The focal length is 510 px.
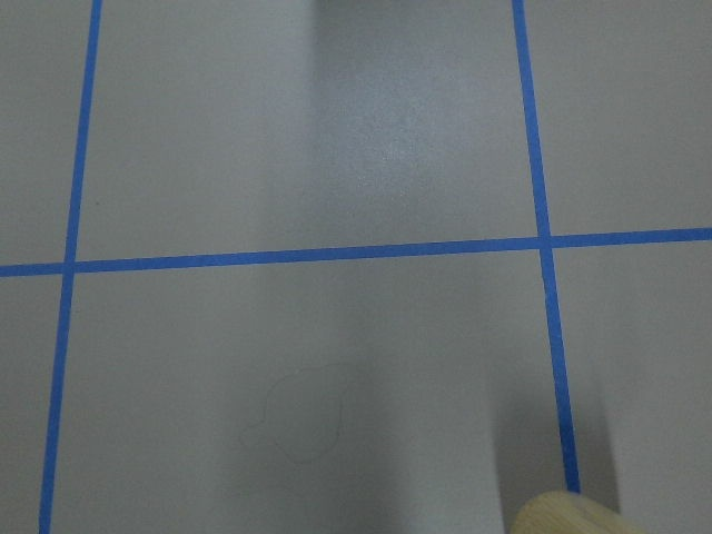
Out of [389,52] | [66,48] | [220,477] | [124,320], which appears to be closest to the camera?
[220,477]

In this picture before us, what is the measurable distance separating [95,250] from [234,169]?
13.9 centimetres

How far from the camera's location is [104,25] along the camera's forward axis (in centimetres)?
49.5

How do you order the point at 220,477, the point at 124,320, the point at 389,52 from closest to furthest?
the point at 220,477 < the point at 124,320 < the point at 389,52

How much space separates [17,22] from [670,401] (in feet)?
2.209

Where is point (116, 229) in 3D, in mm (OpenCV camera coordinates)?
(-210, -31, 448)

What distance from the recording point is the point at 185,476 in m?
0.398

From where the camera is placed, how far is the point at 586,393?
1.266 feet

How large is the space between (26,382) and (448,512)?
1.166 feet

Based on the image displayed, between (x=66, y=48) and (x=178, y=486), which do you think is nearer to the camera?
(x=178, y=486)

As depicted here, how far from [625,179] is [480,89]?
0.142 meters

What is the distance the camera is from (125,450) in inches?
16.01

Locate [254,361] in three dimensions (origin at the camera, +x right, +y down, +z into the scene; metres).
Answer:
(-0.083, 0.077, 0.413)

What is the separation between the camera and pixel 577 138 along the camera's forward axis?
42.9cm

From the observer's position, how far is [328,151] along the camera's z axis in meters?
0.446

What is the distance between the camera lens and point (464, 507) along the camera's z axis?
377 mm

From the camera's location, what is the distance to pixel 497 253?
41.4 cm

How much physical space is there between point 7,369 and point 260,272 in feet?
0.748

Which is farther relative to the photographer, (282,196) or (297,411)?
(282,196)

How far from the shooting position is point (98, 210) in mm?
453

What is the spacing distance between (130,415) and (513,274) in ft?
1.070

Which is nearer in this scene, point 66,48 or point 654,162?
point 654,162

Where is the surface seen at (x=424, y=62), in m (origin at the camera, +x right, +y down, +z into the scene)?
(0.059, -0.180, 0.456)
